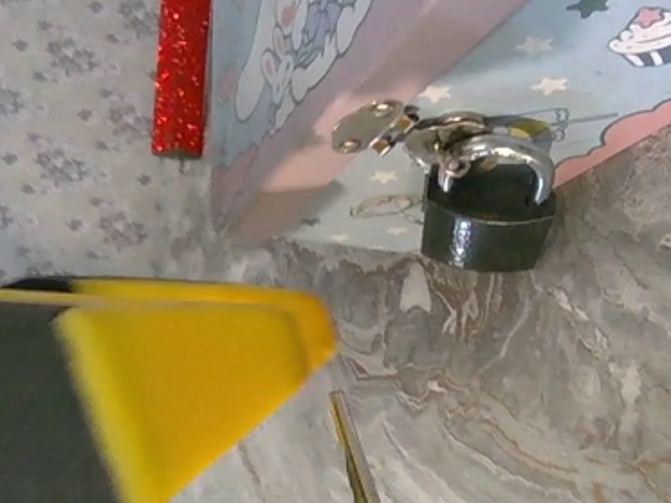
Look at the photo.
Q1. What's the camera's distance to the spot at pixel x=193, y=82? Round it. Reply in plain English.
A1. 57 cm or so.

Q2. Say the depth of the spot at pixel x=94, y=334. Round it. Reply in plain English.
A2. Roughly 11 cm from the viewpoint.

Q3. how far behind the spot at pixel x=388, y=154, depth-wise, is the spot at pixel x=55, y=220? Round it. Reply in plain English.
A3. It's 59 cm farther away.

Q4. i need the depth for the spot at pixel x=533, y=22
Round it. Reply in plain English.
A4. 12 cm from the camera.

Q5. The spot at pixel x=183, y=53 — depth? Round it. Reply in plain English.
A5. About 57 cm.

